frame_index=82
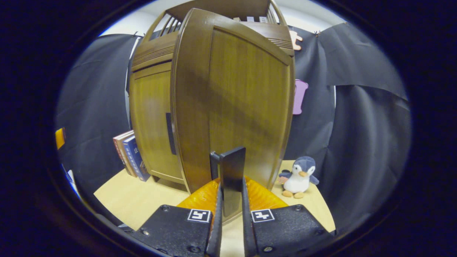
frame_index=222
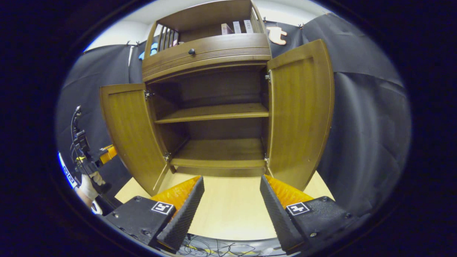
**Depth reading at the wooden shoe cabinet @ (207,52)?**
about 36.1 centimeters

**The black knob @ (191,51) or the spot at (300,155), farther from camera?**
the black knob @ (191,51)

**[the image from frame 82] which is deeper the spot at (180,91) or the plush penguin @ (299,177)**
the plush penguin @ (299,177)

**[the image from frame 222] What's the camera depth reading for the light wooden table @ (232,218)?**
about 36.0 centimeters

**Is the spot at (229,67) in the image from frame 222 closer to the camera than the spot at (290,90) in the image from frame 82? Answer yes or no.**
no

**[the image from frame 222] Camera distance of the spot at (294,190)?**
about 9.3 centimeters

